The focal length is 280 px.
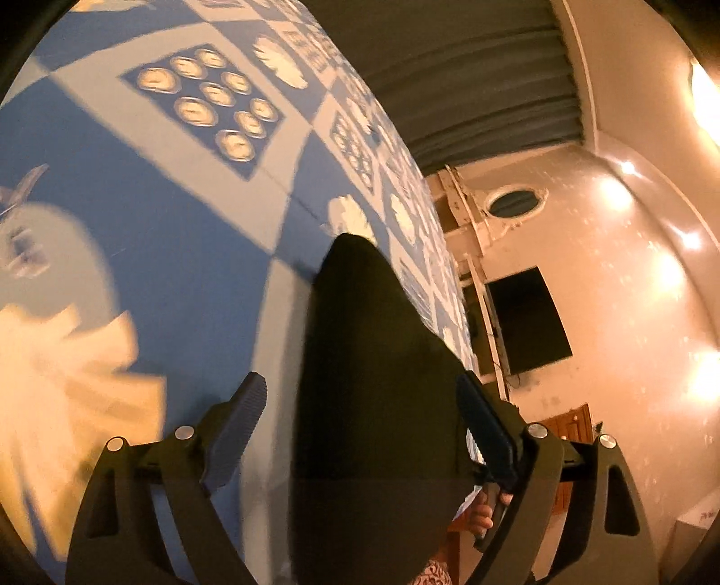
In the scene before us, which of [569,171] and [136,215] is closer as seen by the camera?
[136,215]

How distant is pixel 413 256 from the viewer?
0.579m

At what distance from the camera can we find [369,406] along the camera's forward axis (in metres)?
0.167

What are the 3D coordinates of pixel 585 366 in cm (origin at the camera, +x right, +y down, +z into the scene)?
(169.5, 48.9, 152.2)

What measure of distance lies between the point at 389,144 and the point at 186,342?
0.980 m

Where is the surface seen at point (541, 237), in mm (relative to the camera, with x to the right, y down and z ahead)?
(1768, -623, 2220)

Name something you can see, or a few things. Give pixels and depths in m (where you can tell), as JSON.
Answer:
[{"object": "dark TV", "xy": [526, 319], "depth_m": 1.794}, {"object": "wooden cabinet", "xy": [572, 432], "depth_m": 1.107}, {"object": "dark pants", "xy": [373, 386], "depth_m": 0.175}, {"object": "oval mirror", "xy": [513, 202]}, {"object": "blue patterned bedspread", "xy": [149, 234], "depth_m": 0.102}]

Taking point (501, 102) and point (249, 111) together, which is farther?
point (501, 102)

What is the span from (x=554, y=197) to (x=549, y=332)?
1704mm

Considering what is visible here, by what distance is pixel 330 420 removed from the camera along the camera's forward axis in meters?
0.154

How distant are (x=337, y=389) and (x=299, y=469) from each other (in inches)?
2.22

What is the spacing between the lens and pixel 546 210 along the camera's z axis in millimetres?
2308

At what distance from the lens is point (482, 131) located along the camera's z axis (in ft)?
8.083

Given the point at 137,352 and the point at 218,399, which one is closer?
the point at 137,352

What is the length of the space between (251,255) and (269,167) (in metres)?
0.098

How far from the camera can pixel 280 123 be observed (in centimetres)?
24.6

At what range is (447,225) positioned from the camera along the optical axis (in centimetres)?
243.4

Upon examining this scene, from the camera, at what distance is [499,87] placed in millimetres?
1980
